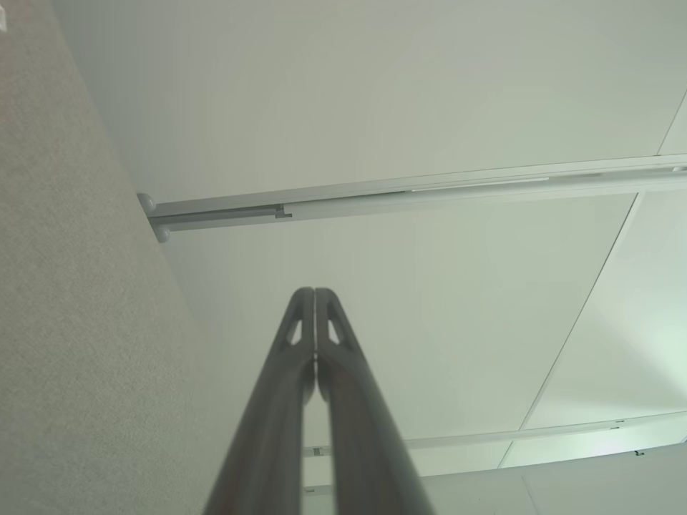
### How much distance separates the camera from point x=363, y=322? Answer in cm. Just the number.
89.3

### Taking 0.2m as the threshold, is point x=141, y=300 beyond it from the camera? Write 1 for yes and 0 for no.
1

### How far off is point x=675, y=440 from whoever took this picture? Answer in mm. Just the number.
1403

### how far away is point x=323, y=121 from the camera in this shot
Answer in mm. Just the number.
588

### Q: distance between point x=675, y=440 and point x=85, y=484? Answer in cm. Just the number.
196.2

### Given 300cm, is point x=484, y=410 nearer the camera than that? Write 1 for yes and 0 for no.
1

